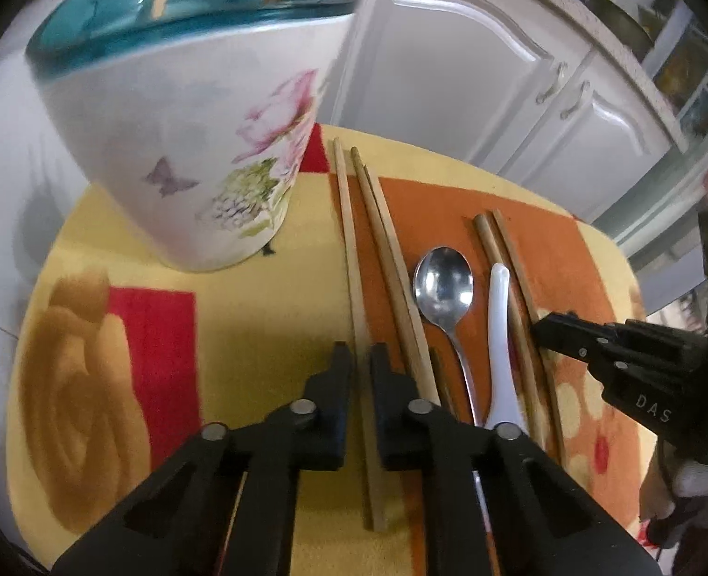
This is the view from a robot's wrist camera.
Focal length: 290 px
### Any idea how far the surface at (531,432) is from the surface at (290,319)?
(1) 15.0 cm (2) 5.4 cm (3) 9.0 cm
(1)

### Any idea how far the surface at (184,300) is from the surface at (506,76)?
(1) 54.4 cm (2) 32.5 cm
(1)

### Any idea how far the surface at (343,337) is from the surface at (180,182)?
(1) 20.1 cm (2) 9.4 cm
(2)

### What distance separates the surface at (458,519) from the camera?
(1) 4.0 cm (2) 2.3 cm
(1)

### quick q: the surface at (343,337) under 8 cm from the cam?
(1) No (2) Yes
(1)

